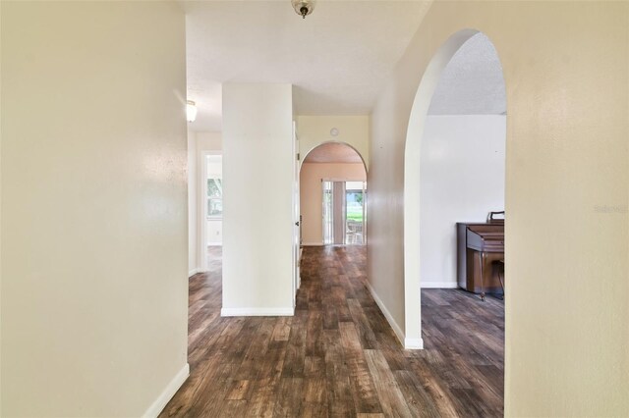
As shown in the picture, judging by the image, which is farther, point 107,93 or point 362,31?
point 362,31

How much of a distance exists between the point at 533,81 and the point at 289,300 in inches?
108

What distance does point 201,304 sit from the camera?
3.41 m

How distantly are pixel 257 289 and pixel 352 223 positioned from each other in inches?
239

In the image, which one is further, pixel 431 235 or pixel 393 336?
pixel 431 235

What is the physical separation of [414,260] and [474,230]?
6.51ft

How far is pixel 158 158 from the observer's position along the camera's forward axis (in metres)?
1.58

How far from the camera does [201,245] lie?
5137 millimetres

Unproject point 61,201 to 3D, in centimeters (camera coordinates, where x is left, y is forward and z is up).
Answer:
(87, 96, 3)

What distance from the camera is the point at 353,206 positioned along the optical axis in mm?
8758

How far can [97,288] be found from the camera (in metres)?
1.13

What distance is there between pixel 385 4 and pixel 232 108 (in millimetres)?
1846

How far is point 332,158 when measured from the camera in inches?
308

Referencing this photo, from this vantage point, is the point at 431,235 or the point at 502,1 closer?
the point at 502,1

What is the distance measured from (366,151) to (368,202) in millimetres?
772

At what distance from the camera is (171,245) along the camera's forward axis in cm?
172

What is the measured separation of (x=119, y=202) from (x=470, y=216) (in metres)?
4.32

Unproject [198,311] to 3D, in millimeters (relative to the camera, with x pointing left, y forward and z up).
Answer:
(1327, 3170, -1170)

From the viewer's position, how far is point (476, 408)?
1.58 metres

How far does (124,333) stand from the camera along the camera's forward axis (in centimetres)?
128

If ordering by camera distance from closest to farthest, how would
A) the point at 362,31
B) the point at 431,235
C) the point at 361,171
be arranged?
the point at 362,31
the point at 431,235
the point at 361,171

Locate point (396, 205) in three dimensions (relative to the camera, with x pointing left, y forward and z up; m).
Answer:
(-0.76, 2.58, 0.03)

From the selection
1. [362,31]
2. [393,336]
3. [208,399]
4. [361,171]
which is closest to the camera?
[208,399]
